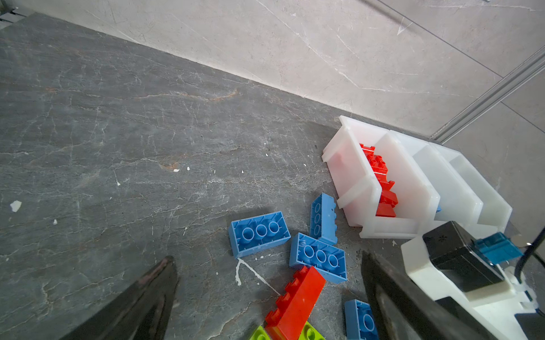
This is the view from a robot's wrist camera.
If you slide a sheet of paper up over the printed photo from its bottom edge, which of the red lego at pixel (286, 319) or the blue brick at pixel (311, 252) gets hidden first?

The red lego

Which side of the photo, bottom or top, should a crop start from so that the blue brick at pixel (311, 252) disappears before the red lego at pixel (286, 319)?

Top

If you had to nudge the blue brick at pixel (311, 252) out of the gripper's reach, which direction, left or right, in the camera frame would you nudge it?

Right

